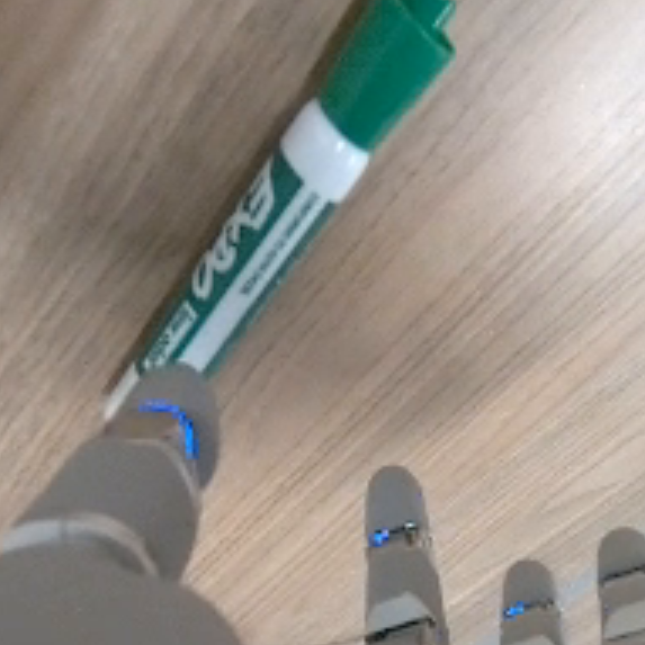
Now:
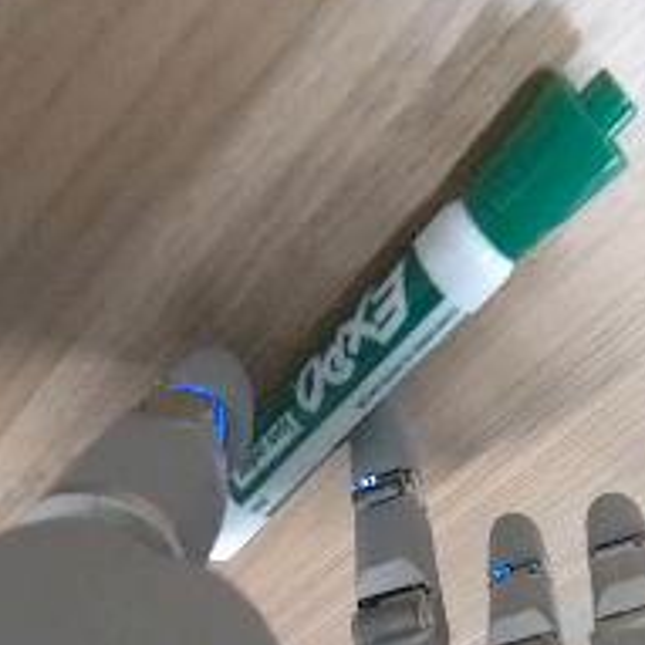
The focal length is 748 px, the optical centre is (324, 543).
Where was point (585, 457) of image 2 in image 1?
[526, 397]
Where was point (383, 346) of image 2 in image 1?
[257, 232]
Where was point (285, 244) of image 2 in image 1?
[166, 138]
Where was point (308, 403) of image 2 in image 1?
[201, 292]
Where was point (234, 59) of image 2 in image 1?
out of view
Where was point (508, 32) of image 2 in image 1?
out of view
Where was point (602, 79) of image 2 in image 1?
out of view
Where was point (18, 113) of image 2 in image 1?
out of view
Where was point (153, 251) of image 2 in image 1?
[45, 136]
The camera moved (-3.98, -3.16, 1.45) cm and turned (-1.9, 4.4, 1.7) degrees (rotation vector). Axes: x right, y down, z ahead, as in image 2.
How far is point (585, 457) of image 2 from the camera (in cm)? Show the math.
Same point in image 1: (526, 397)
Lens distortion: small, but non-square pixels can throw off triangulation
Depth by eye ~ 25.7 cm
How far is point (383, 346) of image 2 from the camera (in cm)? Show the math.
Same point in image 1: (257, 232)
Lens distortion: small, but non-square pixels can throw off triangulation
Depth by eye ~ 14.3 cm
